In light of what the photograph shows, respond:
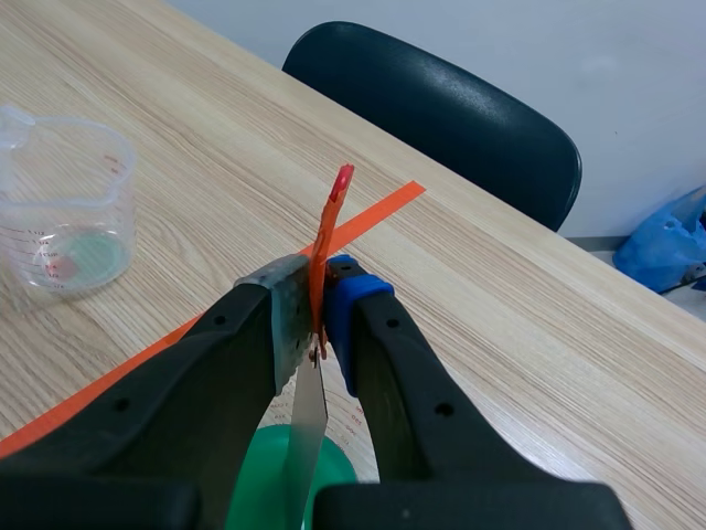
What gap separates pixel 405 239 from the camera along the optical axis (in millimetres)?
412

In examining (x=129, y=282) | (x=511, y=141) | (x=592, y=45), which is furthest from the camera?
(x=592, y=45)

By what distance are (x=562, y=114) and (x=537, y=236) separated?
882 mm

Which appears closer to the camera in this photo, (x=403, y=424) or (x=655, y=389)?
(x=403, y=424)

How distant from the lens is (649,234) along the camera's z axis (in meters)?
1.62

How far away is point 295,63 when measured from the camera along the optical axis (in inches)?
24.03

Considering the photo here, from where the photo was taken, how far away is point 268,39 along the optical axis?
33.26 inches

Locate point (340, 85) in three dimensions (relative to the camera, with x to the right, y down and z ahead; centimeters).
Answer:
(-2.7, -24.4, 59.5)

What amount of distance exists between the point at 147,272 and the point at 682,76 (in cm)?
144.7

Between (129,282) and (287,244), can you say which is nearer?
(129,282)

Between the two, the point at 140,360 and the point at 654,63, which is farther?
the point at 654,63

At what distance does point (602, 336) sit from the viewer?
0.38 metres

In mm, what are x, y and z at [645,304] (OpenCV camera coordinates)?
(287, 42, 429)

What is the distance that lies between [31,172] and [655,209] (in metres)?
1.90

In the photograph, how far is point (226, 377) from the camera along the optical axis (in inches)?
3.25

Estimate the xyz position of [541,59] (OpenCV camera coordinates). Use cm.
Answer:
(43.8, -49.1, 103.3)

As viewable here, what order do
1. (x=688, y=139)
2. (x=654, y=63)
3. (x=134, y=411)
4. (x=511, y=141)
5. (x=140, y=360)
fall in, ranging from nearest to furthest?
(x=134, y=411), (x=140, y=360), (x=511, y=141), (x=654, y=63), (x=688, y=139)

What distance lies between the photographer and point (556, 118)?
118.1 cm

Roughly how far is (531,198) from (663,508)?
331 millimetres

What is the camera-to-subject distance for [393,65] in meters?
0.57

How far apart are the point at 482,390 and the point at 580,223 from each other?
4.854 feet

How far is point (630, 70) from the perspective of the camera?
111.8cm

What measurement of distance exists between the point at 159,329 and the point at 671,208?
6.122 ft
